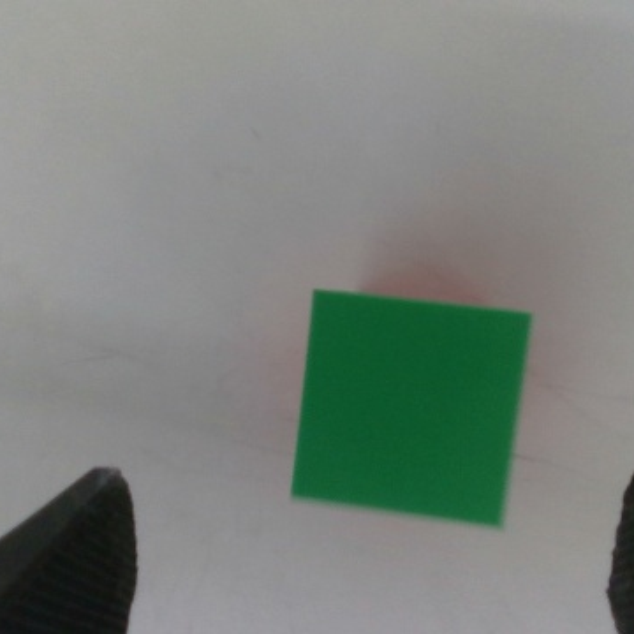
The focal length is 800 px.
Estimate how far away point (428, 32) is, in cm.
27.0
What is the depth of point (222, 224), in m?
0.28
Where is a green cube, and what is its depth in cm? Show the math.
Location: (412, 409)
Edges: (304, 394), (517, 420)
Apparent span = √((517 - 304)² + (420 - 394)²) = 215 px
Physical span ≈ 4.9 cm
Depth = focal length × physical span / apparent span = 800 × 4.9 / 215 = 18.2 cm
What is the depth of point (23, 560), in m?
0.09
